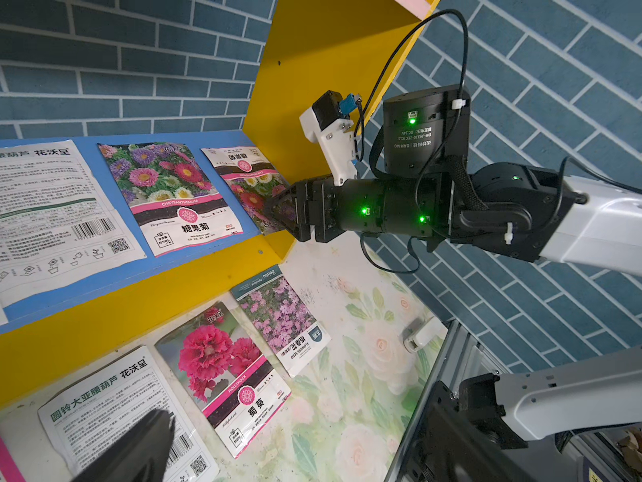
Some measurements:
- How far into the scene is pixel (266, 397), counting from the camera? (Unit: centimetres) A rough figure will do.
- 37 cm.
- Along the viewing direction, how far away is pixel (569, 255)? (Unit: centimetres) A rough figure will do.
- 23 cm.
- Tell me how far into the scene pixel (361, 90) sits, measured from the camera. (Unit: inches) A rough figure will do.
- 14 in.
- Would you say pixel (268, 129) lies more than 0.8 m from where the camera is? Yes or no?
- No.
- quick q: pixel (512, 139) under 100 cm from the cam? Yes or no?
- Yes.
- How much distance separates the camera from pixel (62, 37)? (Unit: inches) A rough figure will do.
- 15 in.
